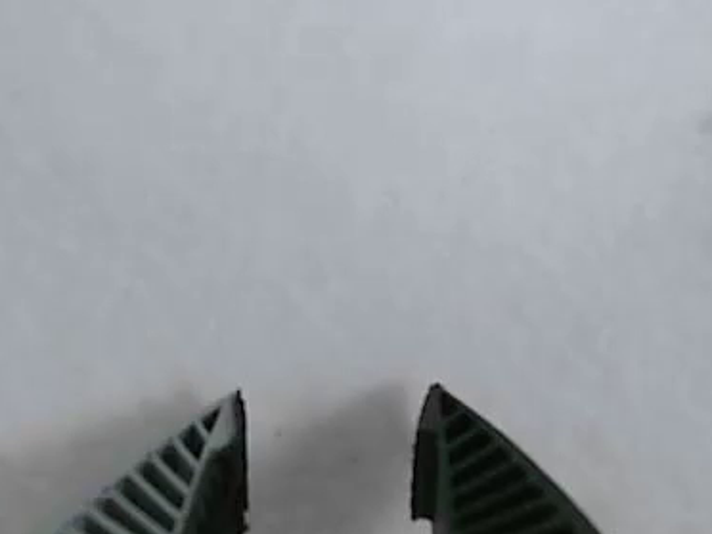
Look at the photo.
Input: How much distance separates the camera from the point at [590, 445] (m)?
Output: 0.137
Input: Is distance camera to the point at [165, 446] smaller than 0.06 m?
Output: no
Input: From this vantage point, how far off is the point at [221, 333] (m)?
Output: 0.130
Input: Can you measure the point at [43, 134] to the point at [165, 446] (m)?
Output: 0.052
Input: Depth of the point at [43, 134] from the viewer (m)?
Output: 0.128
